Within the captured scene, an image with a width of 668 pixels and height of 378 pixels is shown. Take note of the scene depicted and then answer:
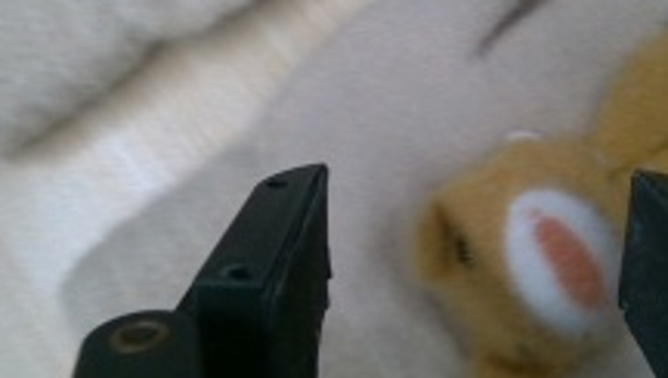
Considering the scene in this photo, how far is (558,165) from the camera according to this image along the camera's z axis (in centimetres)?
11.7

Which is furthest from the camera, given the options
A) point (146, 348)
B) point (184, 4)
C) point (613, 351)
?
point (184, 4)

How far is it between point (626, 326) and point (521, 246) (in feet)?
0.09

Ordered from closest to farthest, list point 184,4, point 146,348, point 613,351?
point 146,348
point 613,351
point 184,4

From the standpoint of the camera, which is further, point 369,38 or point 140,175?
point 140,175

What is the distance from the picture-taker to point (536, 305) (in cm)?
10.8

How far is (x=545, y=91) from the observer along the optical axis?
132 millimetres

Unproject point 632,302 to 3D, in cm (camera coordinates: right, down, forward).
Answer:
(4.7, 1.8, 10.2)

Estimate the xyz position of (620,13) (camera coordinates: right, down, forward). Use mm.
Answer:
(60, -36, 133)

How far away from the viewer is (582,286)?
0.11 meters

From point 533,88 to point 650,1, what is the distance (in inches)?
1.22

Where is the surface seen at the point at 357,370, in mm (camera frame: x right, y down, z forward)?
(5, 35, 132)

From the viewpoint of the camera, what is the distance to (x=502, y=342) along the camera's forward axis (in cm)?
11.6

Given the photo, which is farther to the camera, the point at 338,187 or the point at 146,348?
the point at 338,187

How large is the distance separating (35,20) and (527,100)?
10.9 cm

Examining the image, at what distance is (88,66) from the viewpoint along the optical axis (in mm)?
154

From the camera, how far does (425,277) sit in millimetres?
124

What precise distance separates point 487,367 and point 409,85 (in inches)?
2.26

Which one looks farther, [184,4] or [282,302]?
[184,4]

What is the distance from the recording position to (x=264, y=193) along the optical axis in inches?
3.67

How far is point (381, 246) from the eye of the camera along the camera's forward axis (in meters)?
0.13

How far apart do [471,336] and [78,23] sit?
10.7 cm
